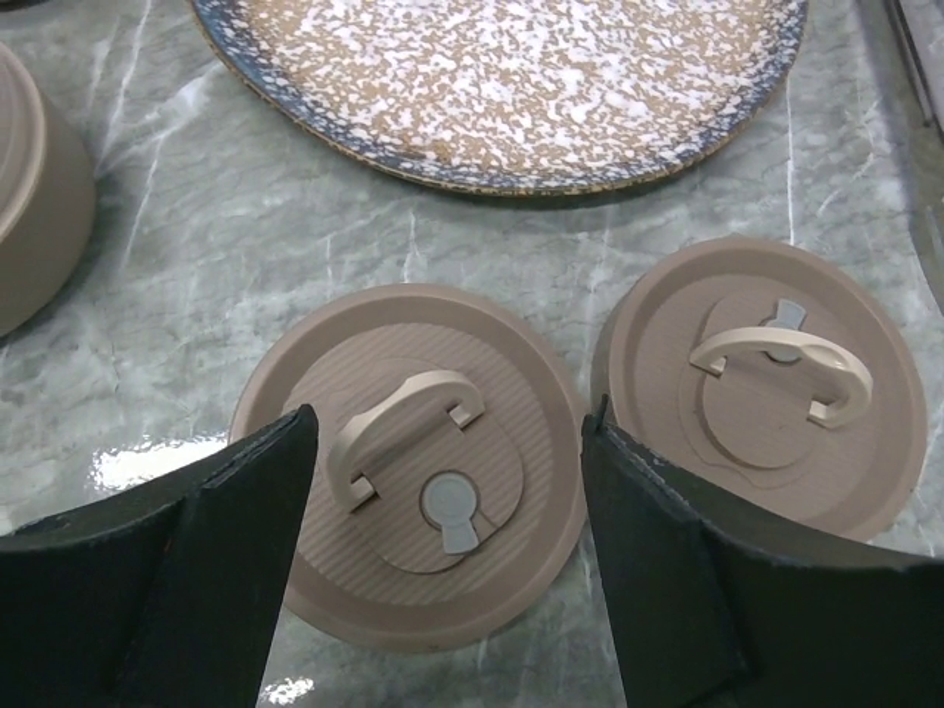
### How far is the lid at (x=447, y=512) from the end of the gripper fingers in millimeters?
~42 mm

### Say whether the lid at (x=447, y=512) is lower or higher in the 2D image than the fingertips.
lower

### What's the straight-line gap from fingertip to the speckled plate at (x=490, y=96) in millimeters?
~153 mm

